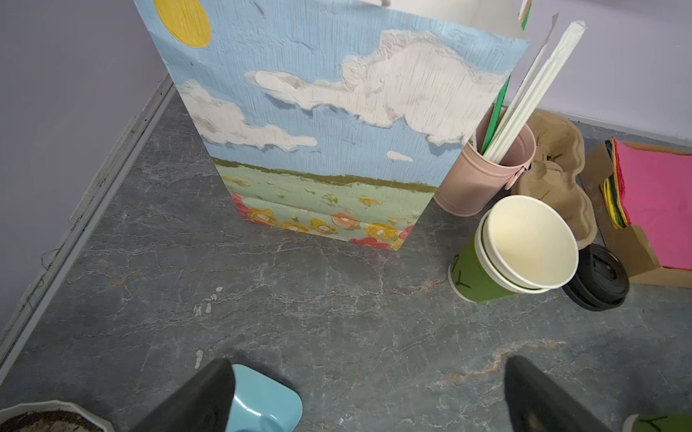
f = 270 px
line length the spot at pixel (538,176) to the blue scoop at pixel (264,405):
17.2 inches
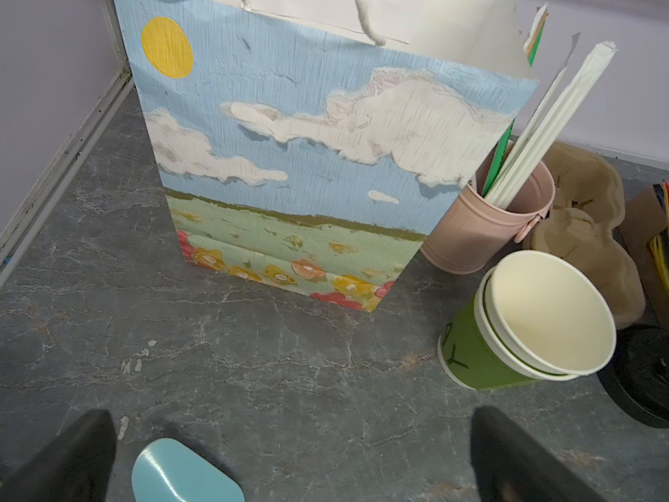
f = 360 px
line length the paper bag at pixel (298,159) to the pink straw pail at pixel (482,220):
8.5 inches
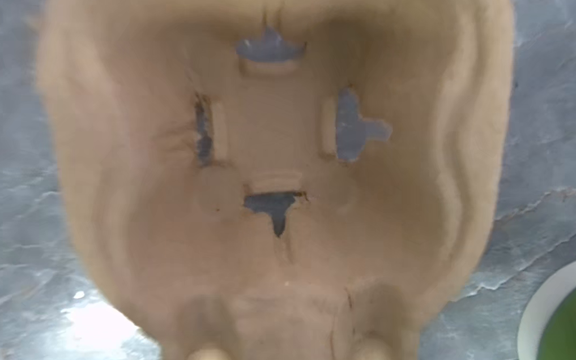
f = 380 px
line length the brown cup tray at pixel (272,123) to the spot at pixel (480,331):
4.4 inches
